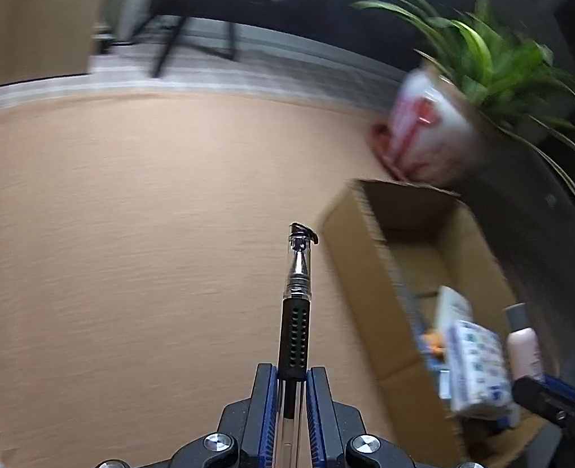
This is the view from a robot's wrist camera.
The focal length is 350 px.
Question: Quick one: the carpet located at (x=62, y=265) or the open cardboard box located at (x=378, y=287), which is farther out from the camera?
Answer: The open cardboard box.

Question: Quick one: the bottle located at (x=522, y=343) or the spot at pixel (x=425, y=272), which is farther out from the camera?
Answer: The spot at pixel (x=425, y=272).

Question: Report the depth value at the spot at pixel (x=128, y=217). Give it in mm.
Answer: About 250 mm.

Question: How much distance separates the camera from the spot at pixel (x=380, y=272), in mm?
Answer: About 247 mm.

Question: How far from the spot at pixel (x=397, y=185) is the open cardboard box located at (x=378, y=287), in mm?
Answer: About 120 mm.

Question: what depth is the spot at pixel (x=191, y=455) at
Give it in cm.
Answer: About 6.6 cm.

